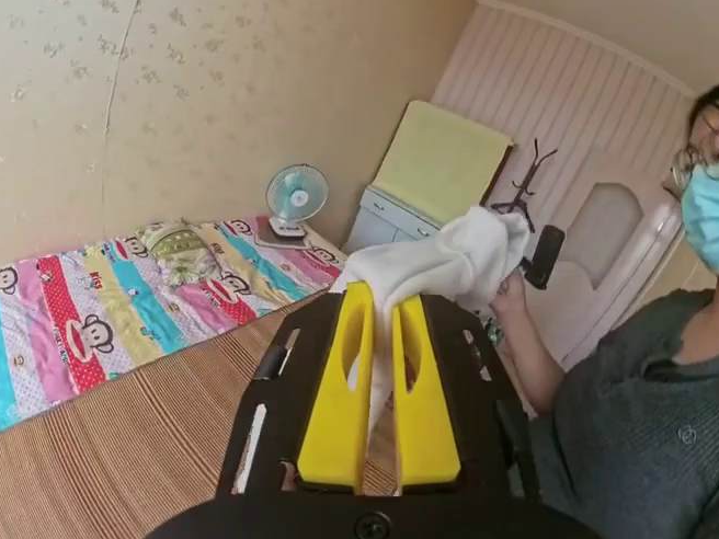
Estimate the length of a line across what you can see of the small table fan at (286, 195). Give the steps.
Actual size ~ 28.4 cm
Opposite edges: (268, 184), (316, 214)
Size in pixels = sqrt((316 - 268)**2 + (214 - 184)**2) = 57 px
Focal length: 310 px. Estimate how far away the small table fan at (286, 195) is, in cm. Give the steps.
Distance from the camera = focal length * actual size / size in pixels = 310 * 28.4 / 57 = 154.5 cm
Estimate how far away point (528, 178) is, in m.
2.113
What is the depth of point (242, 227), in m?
1.478
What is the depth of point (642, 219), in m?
1.800
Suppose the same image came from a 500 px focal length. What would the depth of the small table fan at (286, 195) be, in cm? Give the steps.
Distance from the camera = focal length * actual size / size in pixels = 500 * 28.4 / 57 = 249.1 cm
